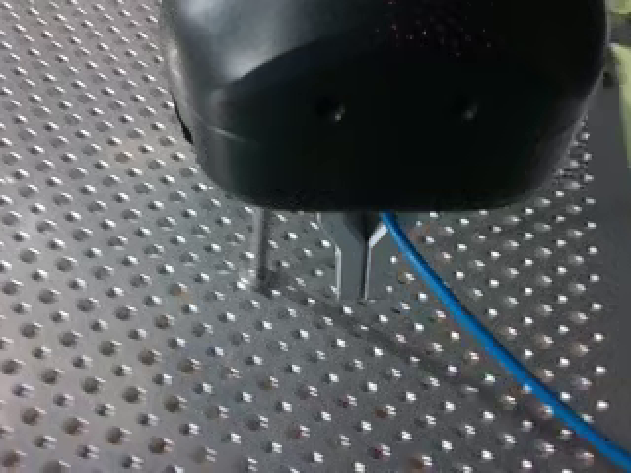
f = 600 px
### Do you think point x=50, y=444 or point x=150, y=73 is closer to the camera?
point x=50, y=444

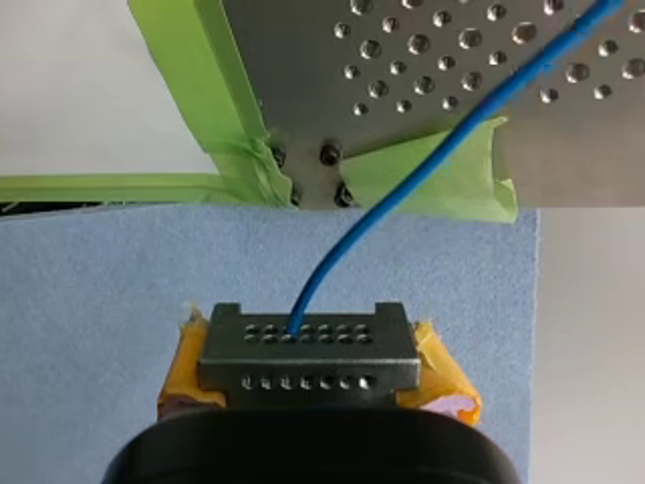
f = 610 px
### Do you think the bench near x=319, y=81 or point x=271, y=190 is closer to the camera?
the bench near x=319, y=81

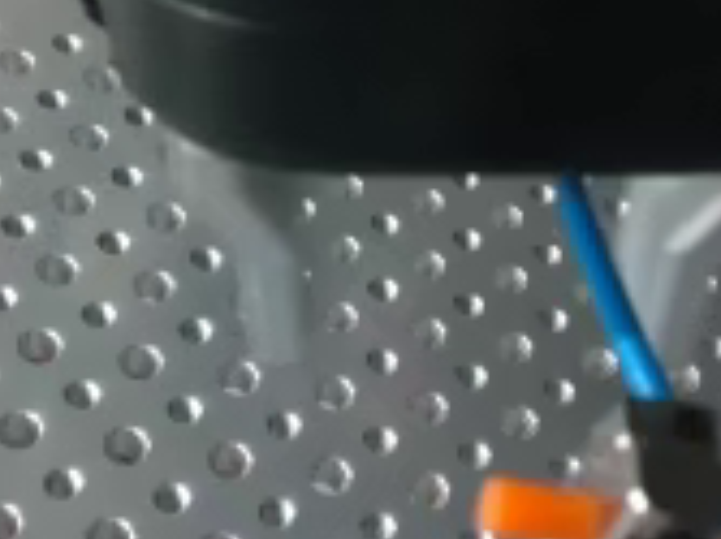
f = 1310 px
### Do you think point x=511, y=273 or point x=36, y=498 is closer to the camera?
point x=36, y=498

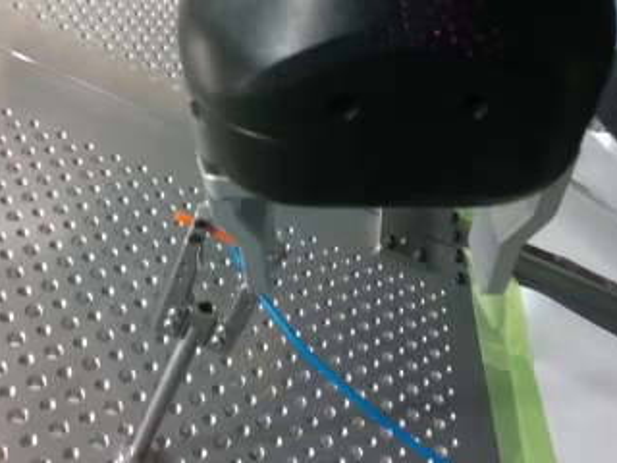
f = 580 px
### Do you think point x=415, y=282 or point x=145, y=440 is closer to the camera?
point x=145, y=440

